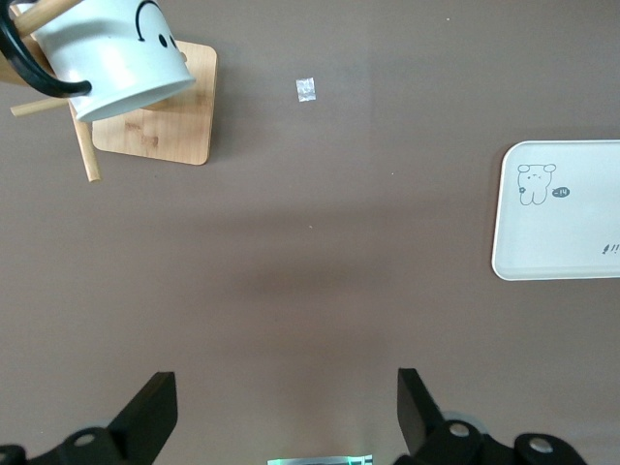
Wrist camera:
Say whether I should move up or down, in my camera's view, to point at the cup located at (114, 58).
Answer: up
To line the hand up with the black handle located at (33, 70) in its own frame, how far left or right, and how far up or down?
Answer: 0.159m to the left / 0.157m up
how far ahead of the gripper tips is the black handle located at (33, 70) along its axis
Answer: 0.074m
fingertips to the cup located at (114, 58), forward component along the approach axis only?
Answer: 0.102m
